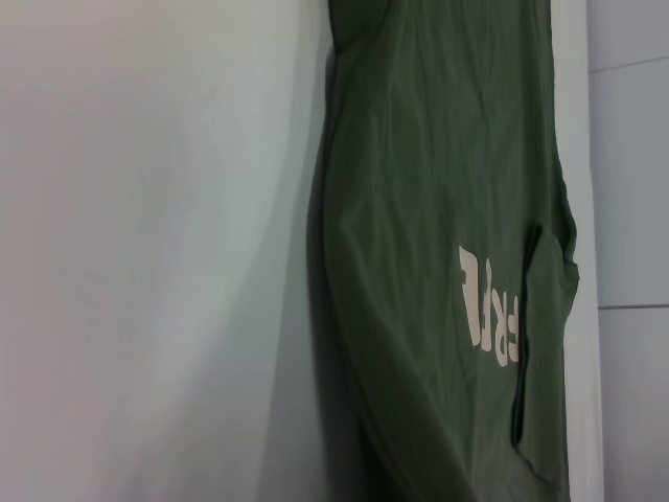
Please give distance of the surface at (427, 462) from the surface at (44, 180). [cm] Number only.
15.1
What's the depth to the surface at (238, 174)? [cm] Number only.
17.7
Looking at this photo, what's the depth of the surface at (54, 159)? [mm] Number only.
124
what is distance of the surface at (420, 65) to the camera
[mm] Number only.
296
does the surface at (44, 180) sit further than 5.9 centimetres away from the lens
Yes.
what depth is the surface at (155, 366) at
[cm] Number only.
14.3
